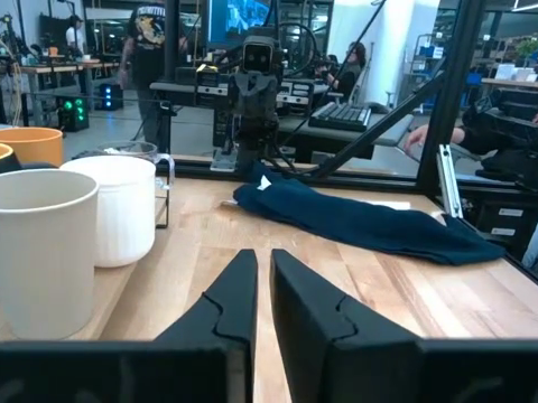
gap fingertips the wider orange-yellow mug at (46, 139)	0.354m.
